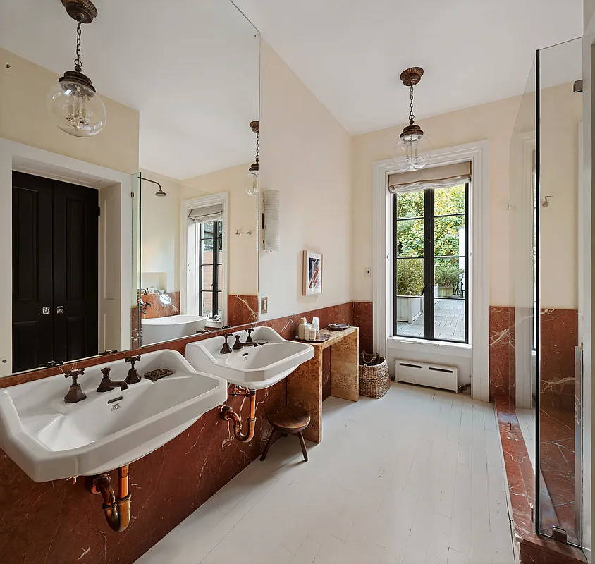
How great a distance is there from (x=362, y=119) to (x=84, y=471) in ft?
11.4

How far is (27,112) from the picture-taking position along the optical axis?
3.46ft

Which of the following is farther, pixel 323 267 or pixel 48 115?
pixel 323 267

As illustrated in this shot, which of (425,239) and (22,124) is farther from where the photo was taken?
(425,239)

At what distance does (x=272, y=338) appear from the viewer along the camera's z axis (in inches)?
82.4

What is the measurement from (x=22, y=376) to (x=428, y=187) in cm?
343

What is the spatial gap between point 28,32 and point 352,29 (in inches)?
70.0

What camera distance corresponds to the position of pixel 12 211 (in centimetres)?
104

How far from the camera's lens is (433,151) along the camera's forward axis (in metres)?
3.16

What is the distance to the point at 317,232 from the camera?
2.86 m

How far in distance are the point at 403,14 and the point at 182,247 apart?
1.93 metres

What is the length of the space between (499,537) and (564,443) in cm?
62

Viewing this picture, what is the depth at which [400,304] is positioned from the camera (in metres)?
3.61

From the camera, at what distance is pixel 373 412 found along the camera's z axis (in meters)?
2.74

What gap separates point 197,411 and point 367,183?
313cm

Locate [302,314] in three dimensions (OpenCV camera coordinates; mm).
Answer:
(38, 273, 2648)

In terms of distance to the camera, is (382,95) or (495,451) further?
(382,95)

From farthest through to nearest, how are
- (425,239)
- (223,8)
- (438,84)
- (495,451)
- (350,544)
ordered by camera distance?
1. (425,239)
2. (438,84)
3. (495,451)
4. (223,8)
5. (350,544)

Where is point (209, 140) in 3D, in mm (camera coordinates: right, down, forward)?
(-507, -817, 1835)

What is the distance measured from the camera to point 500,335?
290 centimetres

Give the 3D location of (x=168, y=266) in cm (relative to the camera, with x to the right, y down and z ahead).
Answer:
(-64, -8, 158)

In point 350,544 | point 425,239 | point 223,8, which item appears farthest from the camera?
point 425,239

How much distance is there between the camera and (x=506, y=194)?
9.38ft
